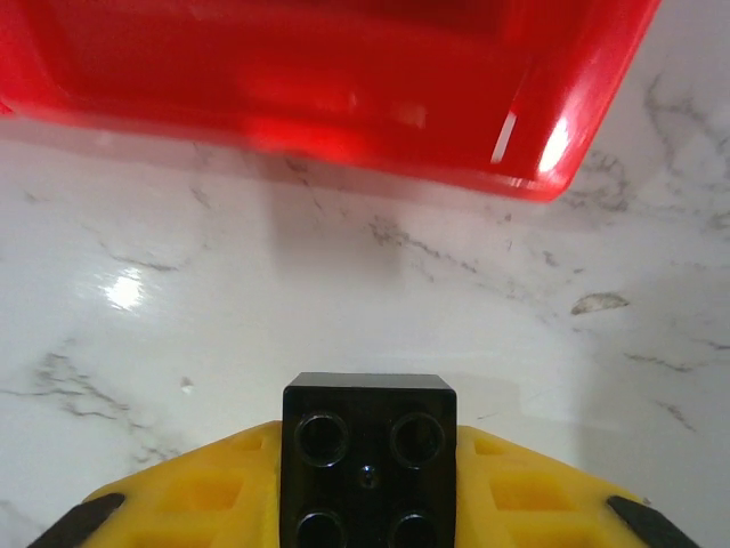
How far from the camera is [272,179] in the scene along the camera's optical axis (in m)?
0.123

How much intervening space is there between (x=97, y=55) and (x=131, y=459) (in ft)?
0.314

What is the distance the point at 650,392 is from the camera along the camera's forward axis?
0.372ft

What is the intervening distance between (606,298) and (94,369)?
137 millimetres

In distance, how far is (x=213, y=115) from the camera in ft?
0.298

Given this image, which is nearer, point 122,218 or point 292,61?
point 292,61

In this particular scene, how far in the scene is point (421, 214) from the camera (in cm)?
12.0

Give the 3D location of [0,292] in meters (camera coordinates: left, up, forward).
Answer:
(0.100, -0.004, 0.122)

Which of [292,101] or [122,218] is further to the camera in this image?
[122,218]

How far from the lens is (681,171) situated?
11.9 centimetres

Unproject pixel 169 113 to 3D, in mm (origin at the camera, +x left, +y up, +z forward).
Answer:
(40, 34, 91)

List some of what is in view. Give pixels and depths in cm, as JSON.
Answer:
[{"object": "square black lego", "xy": [368, 457], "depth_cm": 7.5}]

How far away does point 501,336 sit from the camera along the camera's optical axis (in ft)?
0.381

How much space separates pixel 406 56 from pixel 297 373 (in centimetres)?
7.9

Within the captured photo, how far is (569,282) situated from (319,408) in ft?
0.250

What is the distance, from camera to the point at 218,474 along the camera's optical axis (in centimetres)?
7.1

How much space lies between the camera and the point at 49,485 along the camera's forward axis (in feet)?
0.382

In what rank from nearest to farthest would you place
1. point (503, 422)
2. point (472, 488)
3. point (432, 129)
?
1. point (472, 488)
2. point (432, 129)
3. point (503, 422)
